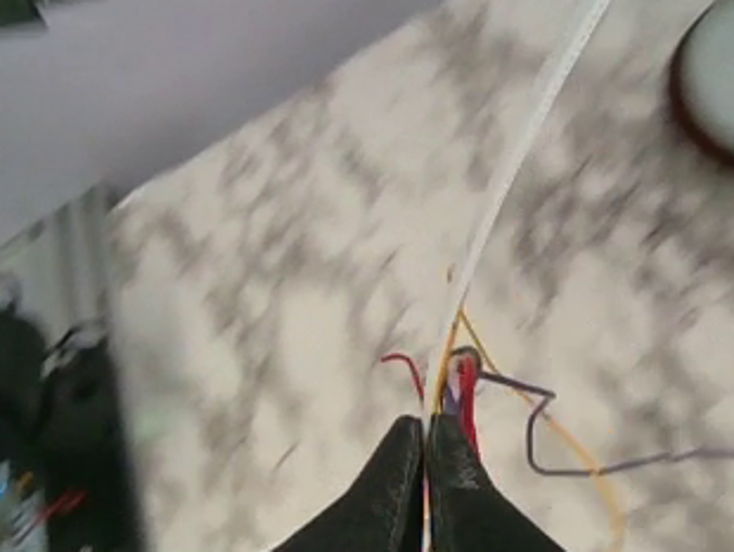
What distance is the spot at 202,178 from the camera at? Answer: approximately 32.6 in
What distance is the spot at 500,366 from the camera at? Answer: approximately 22.0 in
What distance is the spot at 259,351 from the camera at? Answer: approximately 26.2 in
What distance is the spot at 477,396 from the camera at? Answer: approximately 21.8 in
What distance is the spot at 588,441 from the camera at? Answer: approximately 19.7 in
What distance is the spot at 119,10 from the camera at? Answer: approximately 31.4 in
